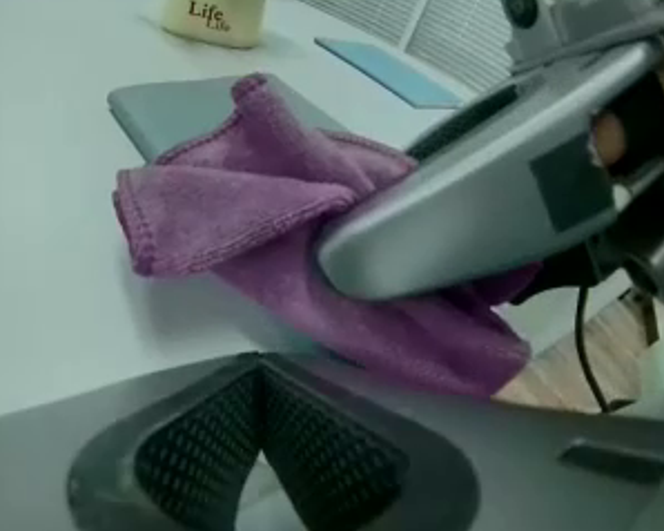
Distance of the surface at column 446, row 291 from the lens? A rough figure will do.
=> 13 cm
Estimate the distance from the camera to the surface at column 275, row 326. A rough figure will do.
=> 14 cm
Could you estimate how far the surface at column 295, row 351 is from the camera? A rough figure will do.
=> 13 cm
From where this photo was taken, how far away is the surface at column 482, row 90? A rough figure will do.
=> 105 cm
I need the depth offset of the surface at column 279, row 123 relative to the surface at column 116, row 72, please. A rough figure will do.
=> -10 cm
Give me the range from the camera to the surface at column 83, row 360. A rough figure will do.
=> 9 cm
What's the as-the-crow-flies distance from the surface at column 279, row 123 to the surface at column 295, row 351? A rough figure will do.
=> 9 cm
